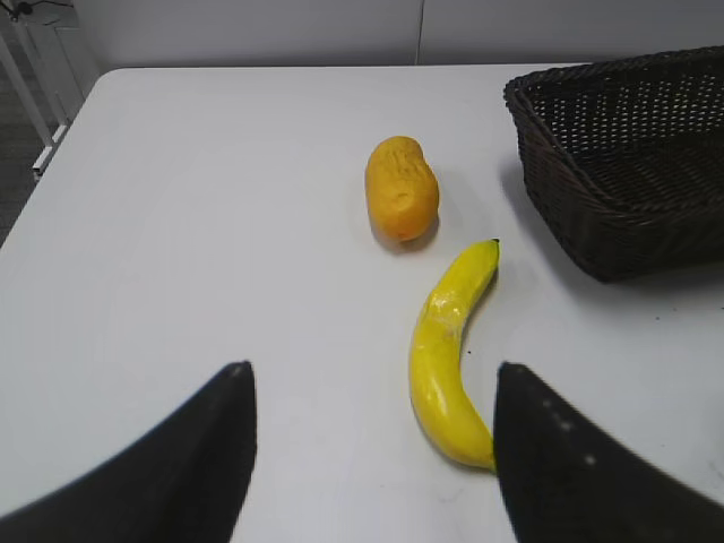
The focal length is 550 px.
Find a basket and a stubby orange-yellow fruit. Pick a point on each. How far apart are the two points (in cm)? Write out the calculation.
Basket: pixel (622, 136), depth ≈ 53.1 cm
Stubby orange-yellow fruit: pixel (403, 195), depth ≈ 45.2 cm
Offset in the image plane ≈ 22.3 cm
Depth offset = 53.1 - 45.2 = 7.9 cm
Straight-line distance = √(offset in the image plane² + depth offset²) = √(22.3² + 7.9²) = 23.7 cm
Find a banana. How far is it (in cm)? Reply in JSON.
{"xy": [448, 417], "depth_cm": 34.1}
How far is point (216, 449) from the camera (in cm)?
9.4
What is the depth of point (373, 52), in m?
0.706
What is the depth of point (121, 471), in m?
0.078
